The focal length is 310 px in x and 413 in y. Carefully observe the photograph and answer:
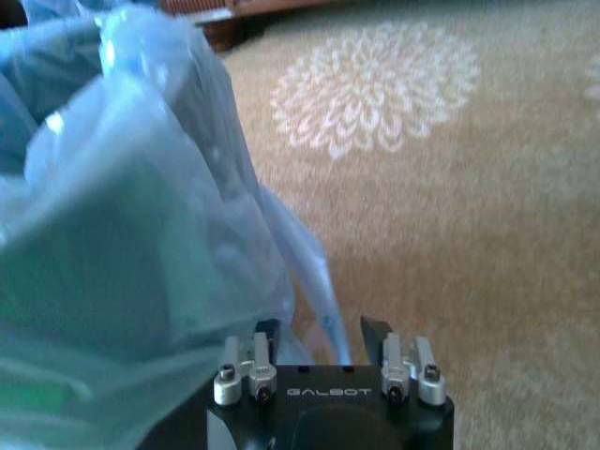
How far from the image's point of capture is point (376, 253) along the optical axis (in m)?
0.408

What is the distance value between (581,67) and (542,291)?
39.1 cm

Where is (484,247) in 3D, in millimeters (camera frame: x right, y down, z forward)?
(224, 16, 376)

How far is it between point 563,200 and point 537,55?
30.5 centimetres

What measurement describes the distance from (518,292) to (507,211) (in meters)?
0.098

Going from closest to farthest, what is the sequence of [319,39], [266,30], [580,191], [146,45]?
[146,45] < [580,191] < [319,39] < [266,30]

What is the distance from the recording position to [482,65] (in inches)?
23.60

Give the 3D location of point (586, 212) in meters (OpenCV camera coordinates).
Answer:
(0.347, -0.017, 0.372)

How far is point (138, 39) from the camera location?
0.608 feet

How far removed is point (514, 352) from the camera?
304 millimetres

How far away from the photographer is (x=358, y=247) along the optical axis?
0.422 metres

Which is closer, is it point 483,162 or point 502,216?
point 502,216

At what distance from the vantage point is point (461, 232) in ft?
1.301

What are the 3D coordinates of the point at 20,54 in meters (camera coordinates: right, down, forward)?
(-0.221, -0.103, 0.238)

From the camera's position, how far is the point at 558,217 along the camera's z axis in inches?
14.80

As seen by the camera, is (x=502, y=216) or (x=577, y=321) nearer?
(x=577, y=321)

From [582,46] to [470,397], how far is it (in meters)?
0.572

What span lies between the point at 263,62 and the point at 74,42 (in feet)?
2.201

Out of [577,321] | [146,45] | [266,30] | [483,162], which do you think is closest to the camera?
[146,45]

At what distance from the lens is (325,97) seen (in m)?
0.672

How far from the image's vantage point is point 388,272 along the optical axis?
387 mm

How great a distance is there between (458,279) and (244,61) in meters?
0.774

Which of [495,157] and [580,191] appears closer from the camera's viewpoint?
[580,191]
